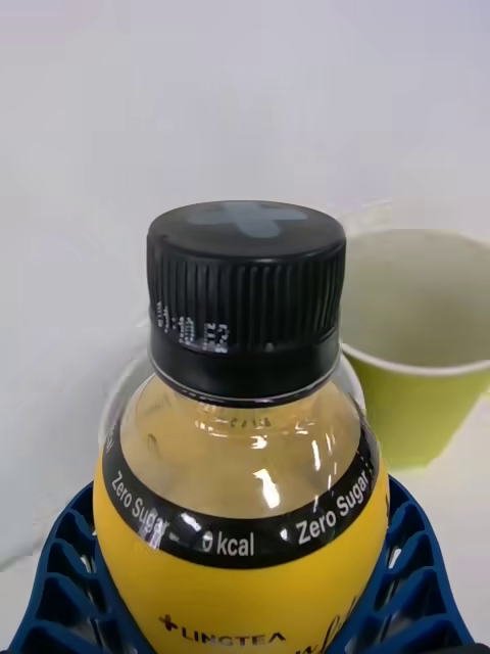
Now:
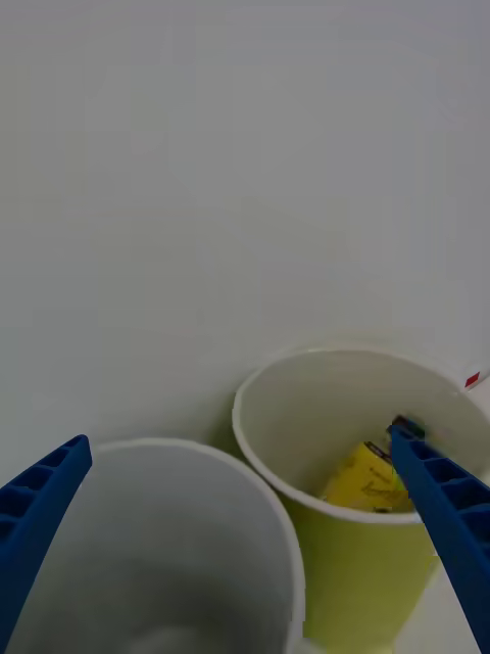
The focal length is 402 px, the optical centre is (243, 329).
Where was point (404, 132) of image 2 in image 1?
out of view
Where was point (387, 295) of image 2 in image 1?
[450, 175]
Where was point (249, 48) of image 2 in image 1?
out of view
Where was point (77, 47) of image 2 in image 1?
out of view
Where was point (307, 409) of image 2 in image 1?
[365, 288]
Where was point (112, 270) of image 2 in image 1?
[197, 177]
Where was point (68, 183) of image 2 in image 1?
[156, 102]
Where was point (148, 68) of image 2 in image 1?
out of view
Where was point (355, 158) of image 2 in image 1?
[428, 26]
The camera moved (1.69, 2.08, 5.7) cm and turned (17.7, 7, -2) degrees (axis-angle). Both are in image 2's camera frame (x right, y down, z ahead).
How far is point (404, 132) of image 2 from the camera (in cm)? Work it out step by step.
Same point in image 1: out of view, so can't triangulate
Depth by eye ≈ 40.8 cm
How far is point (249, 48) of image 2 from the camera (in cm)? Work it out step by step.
Same point in image 1: out of view, so can't triangulate
Depth by eye ≈ 29.4 cm
